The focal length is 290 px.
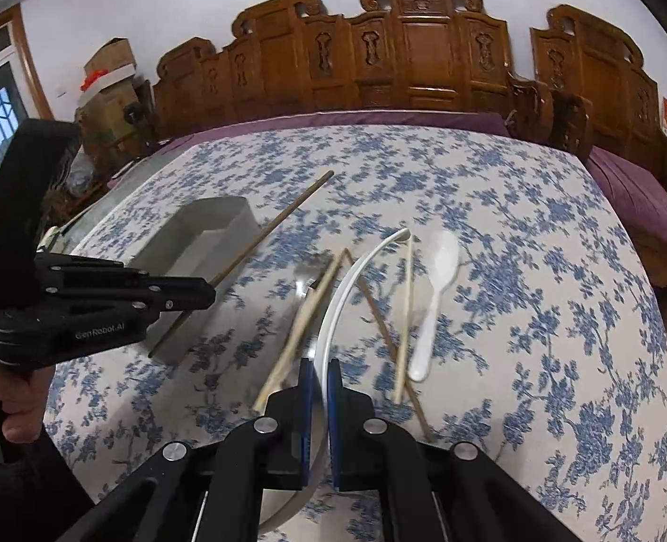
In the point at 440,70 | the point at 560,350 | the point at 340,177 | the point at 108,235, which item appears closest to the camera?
the point at 560,350

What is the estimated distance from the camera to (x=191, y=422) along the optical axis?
0.652 ft

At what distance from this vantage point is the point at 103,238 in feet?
1.629

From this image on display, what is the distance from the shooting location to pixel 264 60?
3.868 feet

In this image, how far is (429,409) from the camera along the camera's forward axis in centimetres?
18.3

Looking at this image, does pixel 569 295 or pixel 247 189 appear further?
pixel 247 189

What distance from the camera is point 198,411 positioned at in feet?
0.675

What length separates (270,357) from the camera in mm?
236

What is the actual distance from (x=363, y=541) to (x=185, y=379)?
203 mm

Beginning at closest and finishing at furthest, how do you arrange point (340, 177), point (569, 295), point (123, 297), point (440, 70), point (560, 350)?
point (123, 297) → point (560, 350) → point (569, 295) → point (340, 177) → point (440, 70)

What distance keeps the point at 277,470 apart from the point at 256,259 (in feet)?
0.947

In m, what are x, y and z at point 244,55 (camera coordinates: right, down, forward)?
(-0.450, -1.166, 1.190)

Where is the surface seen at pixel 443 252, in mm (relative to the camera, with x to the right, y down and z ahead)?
(107, -19, 272)

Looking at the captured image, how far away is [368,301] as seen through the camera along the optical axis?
0.263 metres

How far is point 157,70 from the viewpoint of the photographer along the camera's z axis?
1.378 m

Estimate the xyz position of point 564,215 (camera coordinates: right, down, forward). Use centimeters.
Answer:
(32.4, -8.6, 31.0)

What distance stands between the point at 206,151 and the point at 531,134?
2.935ft

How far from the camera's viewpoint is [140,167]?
85.6 centimetres

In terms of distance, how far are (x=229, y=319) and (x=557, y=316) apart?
0.321 meters

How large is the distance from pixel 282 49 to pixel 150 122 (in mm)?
1111

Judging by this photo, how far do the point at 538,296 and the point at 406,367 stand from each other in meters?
0.154

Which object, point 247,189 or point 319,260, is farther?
point 247,189

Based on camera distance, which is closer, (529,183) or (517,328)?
(517,328)
